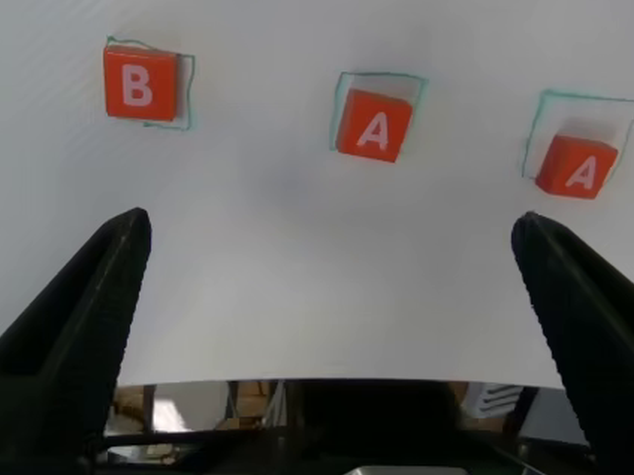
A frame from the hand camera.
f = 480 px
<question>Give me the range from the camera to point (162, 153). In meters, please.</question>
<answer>0.243 m.</answer>
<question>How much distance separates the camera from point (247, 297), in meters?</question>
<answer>0.295 m.</answer>
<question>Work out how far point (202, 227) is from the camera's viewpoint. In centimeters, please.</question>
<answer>26.7 cm.</answer>
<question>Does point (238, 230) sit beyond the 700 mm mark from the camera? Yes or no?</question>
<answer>No.</answer>
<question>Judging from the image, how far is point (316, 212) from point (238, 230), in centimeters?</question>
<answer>4.5 cm.</answer>
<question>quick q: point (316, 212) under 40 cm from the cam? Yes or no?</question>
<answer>Yes.</answer>
